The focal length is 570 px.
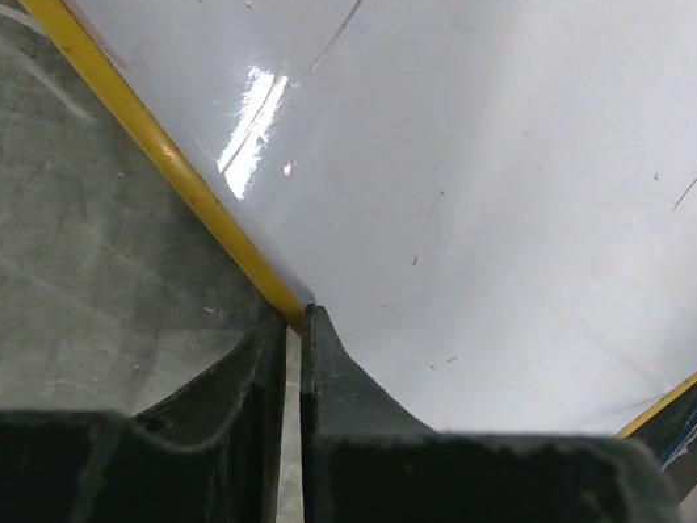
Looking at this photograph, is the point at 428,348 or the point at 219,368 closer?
the point at 219,368

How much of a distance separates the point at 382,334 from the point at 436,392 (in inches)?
1.53

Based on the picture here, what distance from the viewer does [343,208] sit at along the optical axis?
0.140 meters

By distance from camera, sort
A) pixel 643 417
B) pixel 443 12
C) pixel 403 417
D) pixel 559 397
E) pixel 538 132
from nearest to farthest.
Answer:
pixel 403 417 → pixel 443 12 → pixel 538 132 → pixel 559 397 → pixel 643 417

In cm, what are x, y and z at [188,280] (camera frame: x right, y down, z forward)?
(-3.8, 0.4, 13.3)

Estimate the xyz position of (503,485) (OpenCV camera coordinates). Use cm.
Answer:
(0.9, 1.2, 3.2)

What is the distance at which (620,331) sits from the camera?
225mm

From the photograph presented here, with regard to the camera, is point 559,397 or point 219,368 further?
point 559,397

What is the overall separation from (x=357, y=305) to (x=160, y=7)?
90 mm

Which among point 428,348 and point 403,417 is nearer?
point 403,417

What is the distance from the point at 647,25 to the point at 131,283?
14.8 centimetres

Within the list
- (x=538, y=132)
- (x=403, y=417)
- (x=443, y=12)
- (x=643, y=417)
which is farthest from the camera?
(x=643, y=417)

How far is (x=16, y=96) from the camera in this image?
98mm

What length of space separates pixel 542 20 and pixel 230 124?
80 mm

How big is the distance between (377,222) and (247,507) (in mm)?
96

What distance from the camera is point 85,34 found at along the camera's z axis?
0.317 feet

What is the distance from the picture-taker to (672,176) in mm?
191

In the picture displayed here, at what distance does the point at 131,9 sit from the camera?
0.098 m

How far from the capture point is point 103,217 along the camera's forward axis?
116 millimetres

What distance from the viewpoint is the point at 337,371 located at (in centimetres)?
9.7

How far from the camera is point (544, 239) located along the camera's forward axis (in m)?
0.178

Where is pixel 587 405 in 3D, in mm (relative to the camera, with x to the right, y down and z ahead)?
(99, 60, 243)
